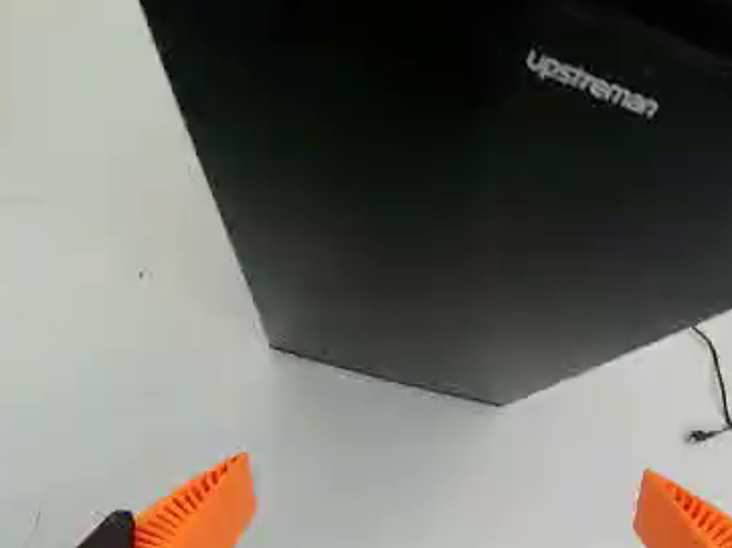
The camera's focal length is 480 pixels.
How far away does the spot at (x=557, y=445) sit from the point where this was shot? ~88.3 cm
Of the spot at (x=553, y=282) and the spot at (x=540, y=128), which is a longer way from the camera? The spot at (x=553, y=282)
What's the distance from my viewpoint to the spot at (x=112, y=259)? ~94.3 cm
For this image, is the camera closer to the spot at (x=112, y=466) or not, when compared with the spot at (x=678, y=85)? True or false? False
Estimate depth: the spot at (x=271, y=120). ~36.0 cm
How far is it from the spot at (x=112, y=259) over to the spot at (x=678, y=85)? ~91.9 cm
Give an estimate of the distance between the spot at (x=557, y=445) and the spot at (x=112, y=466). ~78.7 cm
